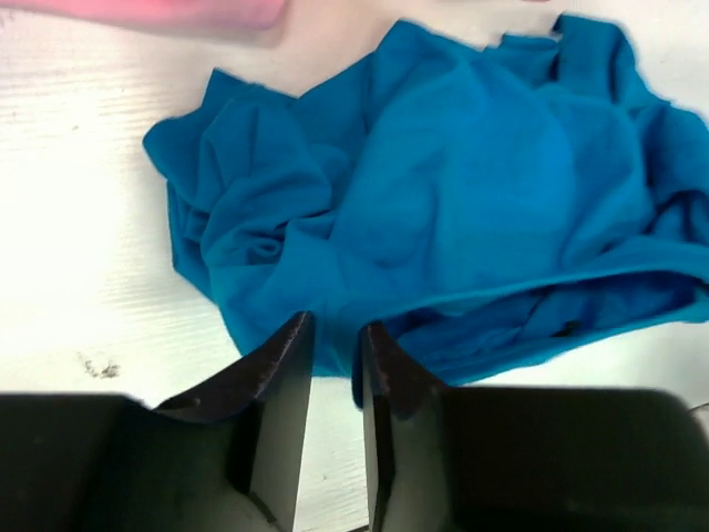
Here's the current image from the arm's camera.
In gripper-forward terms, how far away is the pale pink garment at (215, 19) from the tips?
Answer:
around 16.5 centimeters
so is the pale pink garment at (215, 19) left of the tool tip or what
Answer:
yep
